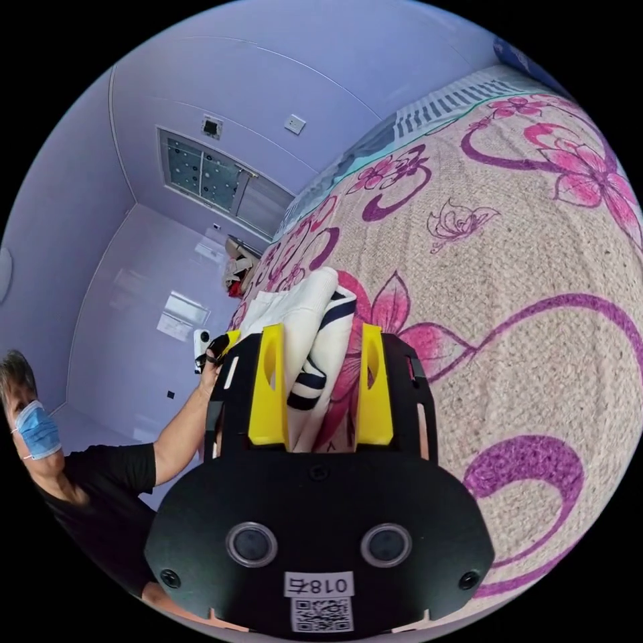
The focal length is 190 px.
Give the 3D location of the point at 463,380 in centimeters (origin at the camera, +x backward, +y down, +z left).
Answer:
(-9.4, 3.1, -8.3)

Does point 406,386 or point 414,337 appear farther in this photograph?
point 414,337

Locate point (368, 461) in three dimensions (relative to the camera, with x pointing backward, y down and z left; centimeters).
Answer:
(-4.7, 3.9, -1.3)

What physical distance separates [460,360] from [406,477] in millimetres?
88

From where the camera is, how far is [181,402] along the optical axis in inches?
87.82

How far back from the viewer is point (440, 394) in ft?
0.337

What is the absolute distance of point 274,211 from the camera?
1.574 meters

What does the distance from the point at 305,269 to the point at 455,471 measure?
0.378 meters

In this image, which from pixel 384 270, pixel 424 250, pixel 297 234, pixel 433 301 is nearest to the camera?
pixel 433 301

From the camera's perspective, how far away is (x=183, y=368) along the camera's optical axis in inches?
90.25

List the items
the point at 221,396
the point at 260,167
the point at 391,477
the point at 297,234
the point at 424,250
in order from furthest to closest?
1. the point at 260,167
2. the point at 297,234
3. the point at 424,250
4. the point at 221,396
5. the point at 391,477

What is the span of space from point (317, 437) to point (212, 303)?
2.889m

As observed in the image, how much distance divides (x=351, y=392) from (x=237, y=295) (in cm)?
267.4

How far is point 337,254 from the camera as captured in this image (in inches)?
11.66

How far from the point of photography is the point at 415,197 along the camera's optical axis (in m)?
0.195

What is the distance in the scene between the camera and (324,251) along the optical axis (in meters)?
0.338

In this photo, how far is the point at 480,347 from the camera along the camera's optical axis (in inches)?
3.64

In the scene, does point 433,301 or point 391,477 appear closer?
point 391,477

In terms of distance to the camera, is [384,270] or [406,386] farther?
[384,270]

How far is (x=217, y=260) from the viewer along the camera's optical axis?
249.6cm

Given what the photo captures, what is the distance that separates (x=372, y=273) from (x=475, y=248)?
0.114 meters

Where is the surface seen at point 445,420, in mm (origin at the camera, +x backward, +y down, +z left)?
(-93, 55, -72)

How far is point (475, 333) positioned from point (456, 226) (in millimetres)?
106
